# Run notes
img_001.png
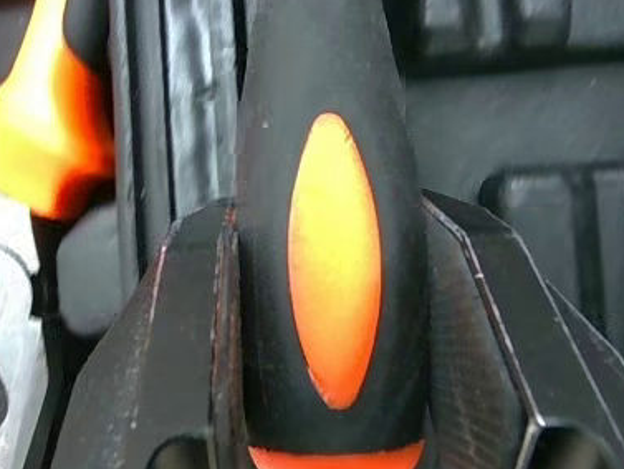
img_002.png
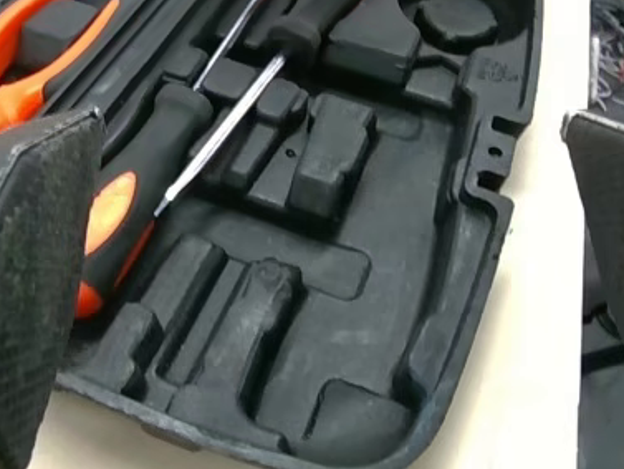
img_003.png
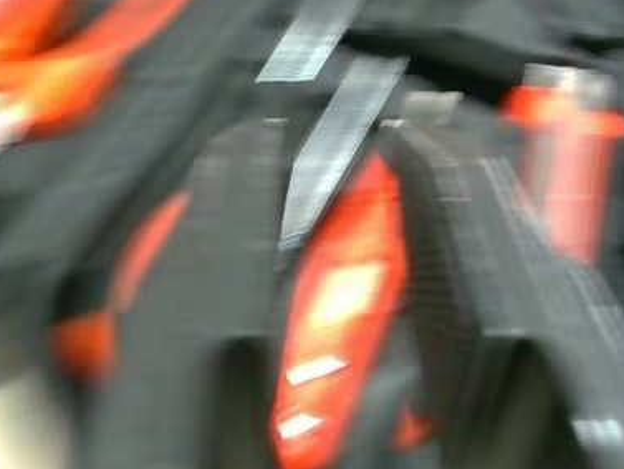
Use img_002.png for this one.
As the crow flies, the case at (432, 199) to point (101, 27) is 14.6 centimetres.
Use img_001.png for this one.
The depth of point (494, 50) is 10.8 centimetres.
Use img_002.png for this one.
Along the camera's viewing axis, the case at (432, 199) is 24.0 centimetres out.
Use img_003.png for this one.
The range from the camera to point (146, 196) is 16.9 centimetres.
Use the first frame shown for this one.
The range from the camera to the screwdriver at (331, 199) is 7.5 centimetres.
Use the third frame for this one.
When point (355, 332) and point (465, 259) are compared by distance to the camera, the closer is point (465, 259).
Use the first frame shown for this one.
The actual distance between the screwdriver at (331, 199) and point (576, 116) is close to 5.8 centimetres.
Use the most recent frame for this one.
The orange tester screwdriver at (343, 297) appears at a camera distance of 15.4 centimetres.
